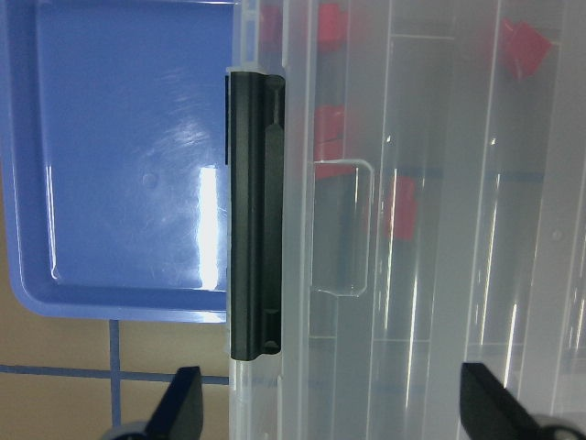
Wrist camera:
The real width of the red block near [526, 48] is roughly 4.6 centimeters.
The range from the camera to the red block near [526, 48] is 38.3 centimeters.
